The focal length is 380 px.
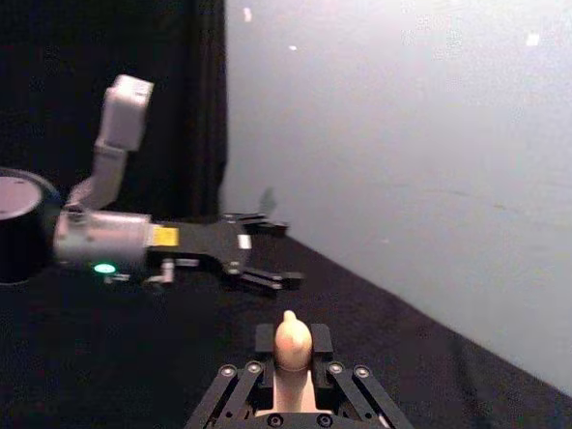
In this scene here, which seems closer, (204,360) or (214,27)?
(204,360)

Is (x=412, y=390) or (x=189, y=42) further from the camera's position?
(x=189, y=42)

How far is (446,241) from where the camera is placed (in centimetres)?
51.9

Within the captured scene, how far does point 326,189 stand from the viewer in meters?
0.704

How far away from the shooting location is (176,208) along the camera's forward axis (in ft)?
3.355

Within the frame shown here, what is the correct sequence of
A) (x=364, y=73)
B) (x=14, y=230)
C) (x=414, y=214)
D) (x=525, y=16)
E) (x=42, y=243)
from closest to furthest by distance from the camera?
1. (x=14, y=230)
2. (x=42, y=243)
3. (x=525, y=16)
4. (x=414, y=214)
5. (x=364, y=73)

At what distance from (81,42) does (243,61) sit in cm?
35.3

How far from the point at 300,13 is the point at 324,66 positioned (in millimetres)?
125

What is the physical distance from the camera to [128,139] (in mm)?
269

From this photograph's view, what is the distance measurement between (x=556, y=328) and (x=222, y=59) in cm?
85.6

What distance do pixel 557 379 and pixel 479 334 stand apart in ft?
0.293

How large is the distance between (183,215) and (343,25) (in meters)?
0.637

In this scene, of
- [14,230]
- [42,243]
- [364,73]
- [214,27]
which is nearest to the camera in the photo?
[14,230]

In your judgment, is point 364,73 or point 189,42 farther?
point 189,42

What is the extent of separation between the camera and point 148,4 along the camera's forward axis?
855mm

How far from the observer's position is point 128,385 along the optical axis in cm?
36.0

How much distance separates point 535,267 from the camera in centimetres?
43.3

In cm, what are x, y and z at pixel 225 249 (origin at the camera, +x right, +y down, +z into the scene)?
(-5.8, 3.4, 36.7)

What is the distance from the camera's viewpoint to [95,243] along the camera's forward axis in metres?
0.326

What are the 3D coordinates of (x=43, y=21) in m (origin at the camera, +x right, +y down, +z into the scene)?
(-0.500, -0.399, 0.764)

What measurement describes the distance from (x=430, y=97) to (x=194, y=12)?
661mm

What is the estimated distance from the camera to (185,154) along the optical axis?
0.990 metres

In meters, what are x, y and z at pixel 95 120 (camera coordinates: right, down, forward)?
(-0.443, -0.219, 0.866)
